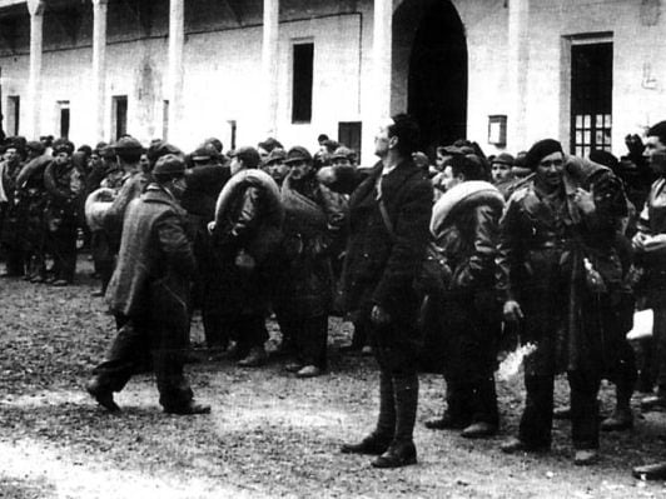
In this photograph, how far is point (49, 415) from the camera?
7.49 metres

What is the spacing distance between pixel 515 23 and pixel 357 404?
10221mm

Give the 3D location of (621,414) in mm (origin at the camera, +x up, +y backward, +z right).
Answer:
(-1105, -7520, 1929)

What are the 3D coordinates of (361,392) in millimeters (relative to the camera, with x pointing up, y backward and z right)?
(-1086, -8577, 214)

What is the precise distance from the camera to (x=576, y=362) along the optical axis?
20.9 ft

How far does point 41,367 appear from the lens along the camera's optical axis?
30.4 feet

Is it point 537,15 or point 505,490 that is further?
point 537,15

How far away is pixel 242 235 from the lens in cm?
928

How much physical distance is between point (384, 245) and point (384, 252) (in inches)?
1.4

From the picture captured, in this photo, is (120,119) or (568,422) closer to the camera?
(568,422)

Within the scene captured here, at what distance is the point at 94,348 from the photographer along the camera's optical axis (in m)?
10.2

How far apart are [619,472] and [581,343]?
753 millimetres

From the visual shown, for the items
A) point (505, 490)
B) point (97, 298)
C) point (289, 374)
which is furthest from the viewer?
point (97, 298)

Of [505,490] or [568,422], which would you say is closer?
[505,490]

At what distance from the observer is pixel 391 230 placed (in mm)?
6181

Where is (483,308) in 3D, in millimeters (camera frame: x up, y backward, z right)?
(-383, -7336, 983)

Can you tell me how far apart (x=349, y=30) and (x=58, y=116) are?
13.2 m

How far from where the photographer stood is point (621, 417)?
7.51m

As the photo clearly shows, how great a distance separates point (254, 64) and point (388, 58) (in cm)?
823

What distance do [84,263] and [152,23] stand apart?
477 inches

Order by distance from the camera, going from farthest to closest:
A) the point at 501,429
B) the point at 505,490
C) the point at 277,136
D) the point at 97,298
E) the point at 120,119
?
1. the point at 120,119
2. the point at 277,136
3. the point at 97,298
4. the point at 501,429
5. the point at 505,490

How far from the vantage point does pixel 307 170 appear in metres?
9.65

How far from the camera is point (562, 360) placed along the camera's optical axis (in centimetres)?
645
